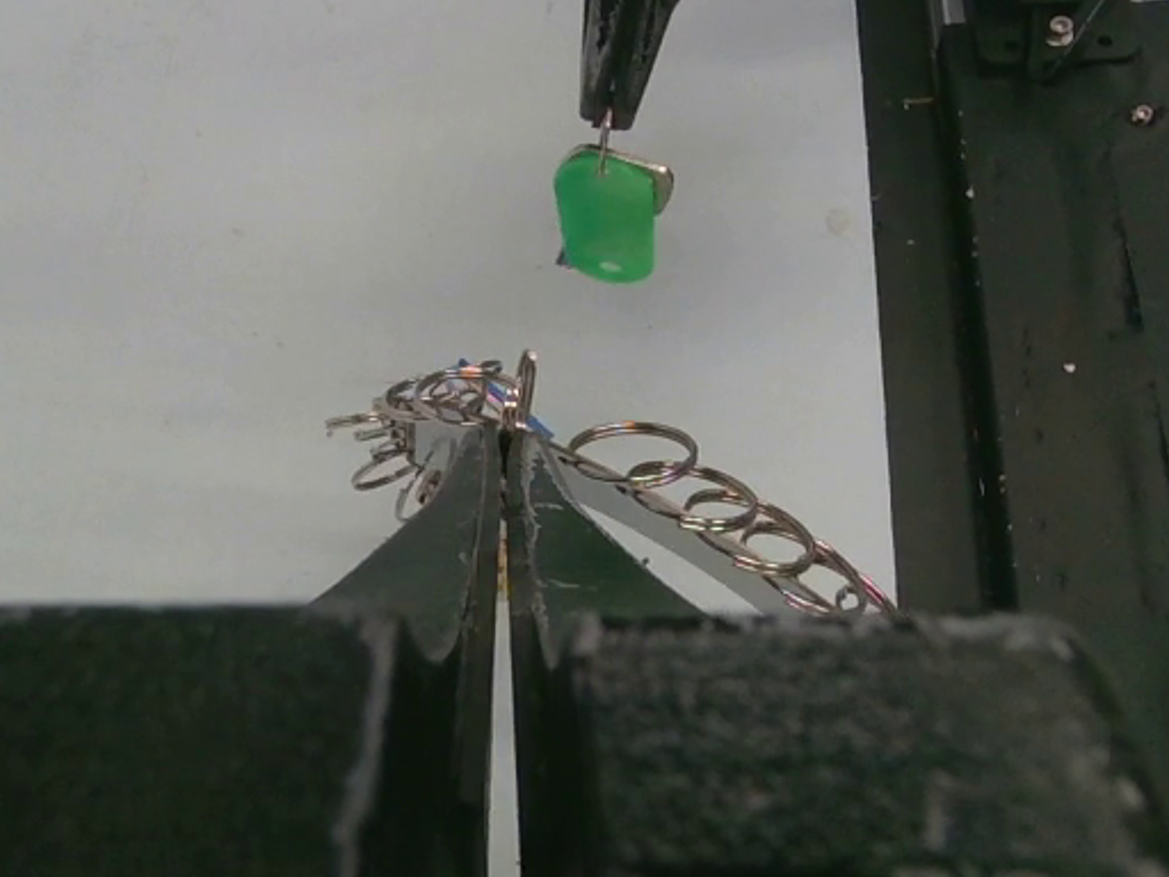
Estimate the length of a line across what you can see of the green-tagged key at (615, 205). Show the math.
Actual size ≈ 2.3 cm
Endpoints: (556, 191), (658, 215)
Size in pixels = sqrt((658 - 556)^2 + (215 - 191)^2) = 105 px
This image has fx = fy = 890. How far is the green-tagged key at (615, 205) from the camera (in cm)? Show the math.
Distance from the camera = focal length * actual size / size in pixels = 890 * 2.3 / 105 = 19.5 cm
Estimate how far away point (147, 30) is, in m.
0.562
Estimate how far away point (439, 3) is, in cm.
52.4
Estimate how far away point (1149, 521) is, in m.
0.339
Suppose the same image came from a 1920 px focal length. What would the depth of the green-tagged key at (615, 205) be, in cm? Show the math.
Distance from the camera = focal length * actual size / size in pixels = 1920 * 2.3 / 105 = 42.1 cm
